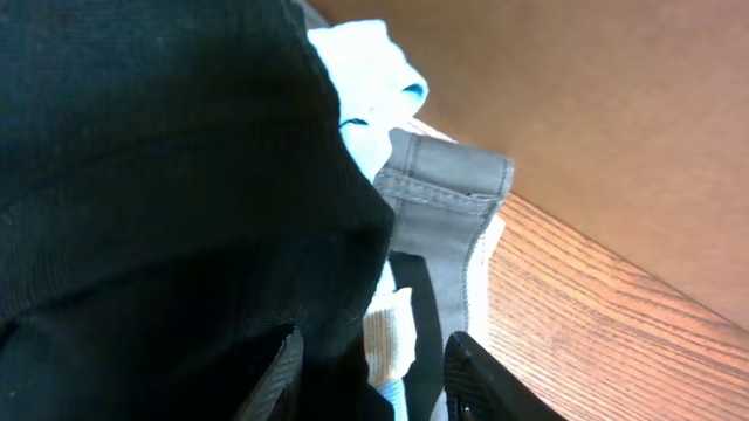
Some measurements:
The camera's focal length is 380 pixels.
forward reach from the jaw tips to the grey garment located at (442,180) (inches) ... 2.4
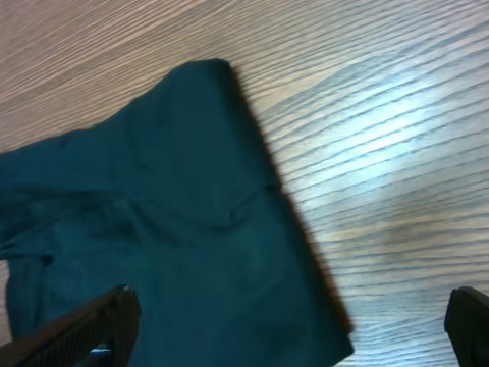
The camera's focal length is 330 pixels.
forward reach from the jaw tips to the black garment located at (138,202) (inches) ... 7.3
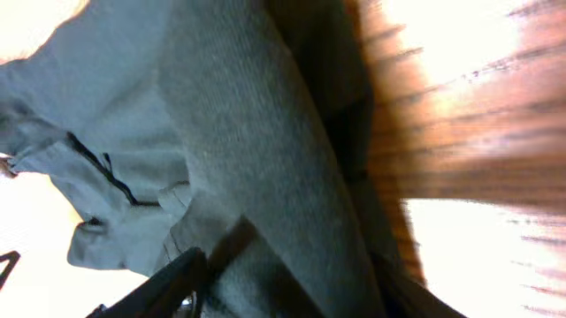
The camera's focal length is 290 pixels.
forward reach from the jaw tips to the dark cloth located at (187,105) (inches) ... 1.0
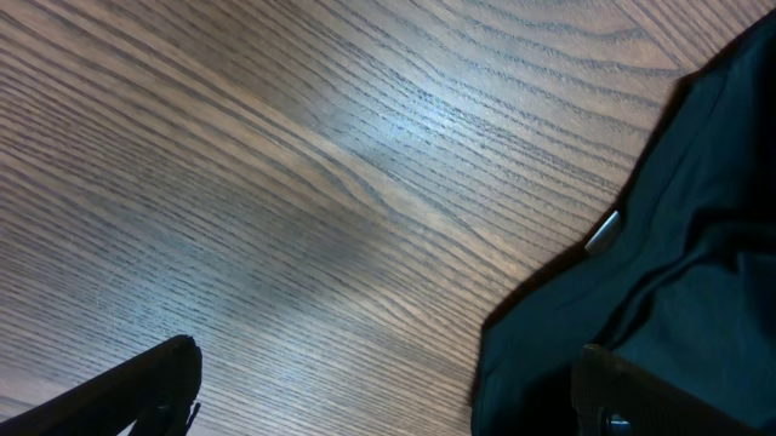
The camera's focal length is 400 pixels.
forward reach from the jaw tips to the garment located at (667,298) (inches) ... 4.7
